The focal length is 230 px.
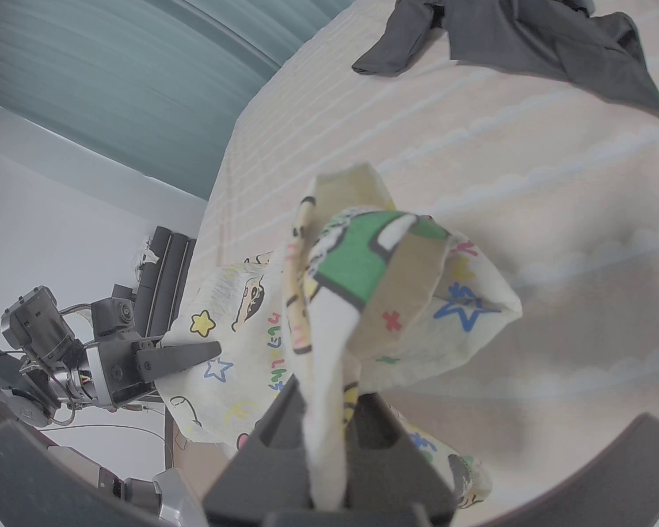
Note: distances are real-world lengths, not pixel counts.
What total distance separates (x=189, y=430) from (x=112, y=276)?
236.3cm

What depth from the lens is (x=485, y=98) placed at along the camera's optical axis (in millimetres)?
180

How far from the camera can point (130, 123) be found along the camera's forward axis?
1.229 metres

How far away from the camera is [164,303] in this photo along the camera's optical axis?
5.661 ft

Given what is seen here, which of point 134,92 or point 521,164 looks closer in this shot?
point 521,164

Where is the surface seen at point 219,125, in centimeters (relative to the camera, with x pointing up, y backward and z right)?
(103.2, -143.2, -83.3)

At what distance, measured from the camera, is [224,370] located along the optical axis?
5.97 inches

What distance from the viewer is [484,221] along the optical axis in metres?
0.168

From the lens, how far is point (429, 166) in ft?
0.711

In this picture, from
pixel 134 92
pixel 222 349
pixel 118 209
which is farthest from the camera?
pixel 118 209

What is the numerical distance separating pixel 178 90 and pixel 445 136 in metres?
1.776

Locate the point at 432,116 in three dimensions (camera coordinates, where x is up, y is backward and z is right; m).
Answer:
(0.171, -0.226, 0.125)

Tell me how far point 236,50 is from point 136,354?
1.571m

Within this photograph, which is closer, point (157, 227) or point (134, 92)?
point (134, 92)

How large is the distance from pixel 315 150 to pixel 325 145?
0.083 feet

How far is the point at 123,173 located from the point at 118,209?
0.372 metres

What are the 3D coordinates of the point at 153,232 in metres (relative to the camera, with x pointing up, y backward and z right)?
(0.276, -1.856, -1.714)

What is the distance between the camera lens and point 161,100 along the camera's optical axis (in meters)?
1.135

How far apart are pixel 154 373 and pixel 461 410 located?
230 millimetres

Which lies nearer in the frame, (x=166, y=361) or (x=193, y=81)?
(x=166, y=361)

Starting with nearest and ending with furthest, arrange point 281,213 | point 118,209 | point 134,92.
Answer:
1. point 281,213
2. point 134,92
3. point 118,209

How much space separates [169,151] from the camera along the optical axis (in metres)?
1.579

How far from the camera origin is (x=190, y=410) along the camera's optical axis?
14.7cm
